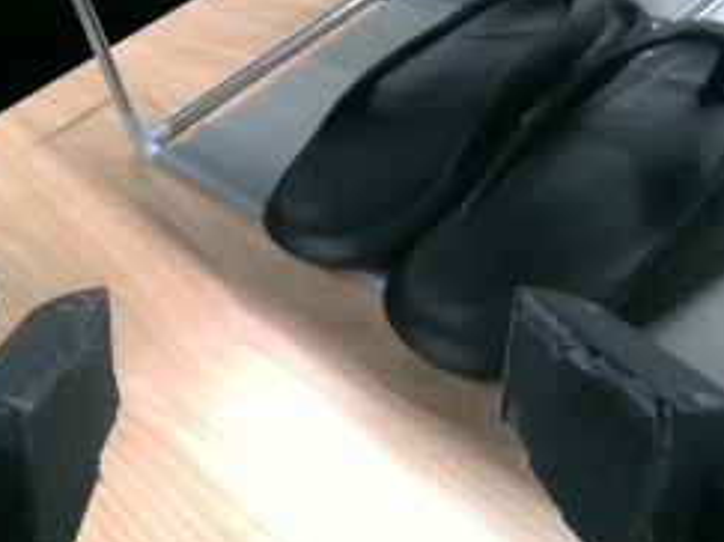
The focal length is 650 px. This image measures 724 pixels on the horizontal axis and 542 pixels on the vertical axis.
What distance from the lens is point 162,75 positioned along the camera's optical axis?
1.611 feet

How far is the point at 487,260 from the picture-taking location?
11.19 inches

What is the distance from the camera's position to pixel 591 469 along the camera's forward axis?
8.4 centimetres

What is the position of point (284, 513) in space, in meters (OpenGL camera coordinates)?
(-0.031, -0.097, -0.253)

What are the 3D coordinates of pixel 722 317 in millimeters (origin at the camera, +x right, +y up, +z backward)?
(147, -20, -293)

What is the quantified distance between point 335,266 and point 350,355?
42 mm

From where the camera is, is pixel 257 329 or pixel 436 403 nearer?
pixel 436 403

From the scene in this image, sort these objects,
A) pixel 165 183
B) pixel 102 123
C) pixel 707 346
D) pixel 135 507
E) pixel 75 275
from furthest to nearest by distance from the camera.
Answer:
pixel 102 123 > pixel 165 183 > pixel 75 275 > pixel 707 346 > pixel 135 507

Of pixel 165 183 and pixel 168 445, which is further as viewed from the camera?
pixel 165 183

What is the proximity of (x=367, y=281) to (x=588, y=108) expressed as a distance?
13.8 cm

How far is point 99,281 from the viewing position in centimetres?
35.0

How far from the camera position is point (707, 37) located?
0.330m

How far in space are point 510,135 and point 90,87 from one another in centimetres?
34.7

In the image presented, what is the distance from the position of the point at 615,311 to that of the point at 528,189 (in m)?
0.073

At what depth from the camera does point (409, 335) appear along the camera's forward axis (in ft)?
0.880

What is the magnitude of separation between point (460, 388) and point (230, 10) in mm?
408

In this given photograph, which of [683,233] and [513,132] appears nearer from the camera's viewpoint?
[683,233]

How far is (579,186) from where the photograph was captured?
12.07 inches

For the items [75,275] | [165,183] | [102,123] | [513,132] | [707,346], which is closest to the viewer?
[707,346]

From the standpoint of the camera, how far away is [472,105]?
349 mm

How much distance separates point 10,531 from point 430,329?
0.211 metres

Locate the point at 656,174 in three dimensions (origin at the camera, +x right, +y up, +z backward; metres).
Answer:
(0.125, 0.041, -0.305)

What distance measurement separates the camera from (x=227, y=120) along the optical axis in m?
0.432
